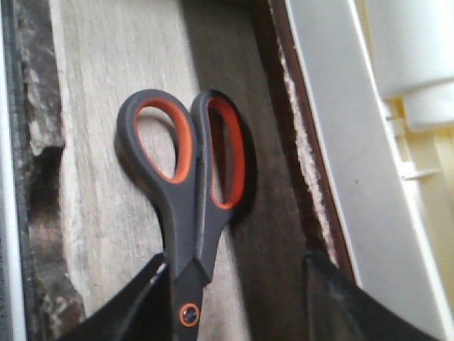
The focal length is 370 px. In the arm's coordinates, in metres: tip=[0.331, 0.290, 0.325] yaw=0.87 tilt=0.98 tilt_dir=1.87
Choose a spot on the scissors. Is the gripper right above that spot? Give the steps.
Scissors: pixel (192, 215)
Spot straight below the gripper: (137, 303)
Gap right in the picture ~ 0.018 m
Gap up in the picture ~ 0.041 m
Picture right, in the arm's axes = (cos(yaw), sin(yaw)) = (cos(0.87), sin(0.87)) = (0.645, 0.764)
Picture up, in the arm's axes = (-sin(yaw), cos(yaw)) = (-0.764, 0.645)
Move = gap right * picture right + gap up * picture up = 0.018 * (0.645, 0.764) + 0.041 * (-0.764, 0.645) = (-0.020, 0.040) m
Target = tip + move = (0.331, 0.290) + (-0.020, 0.040) = (0.311, 0.330) m
Length of the move = sqrt((-0.020)**2 + 0.040**2) = 0.045 m
Lined up (within 0.02 m)? 0.045 >= 0.02, so no
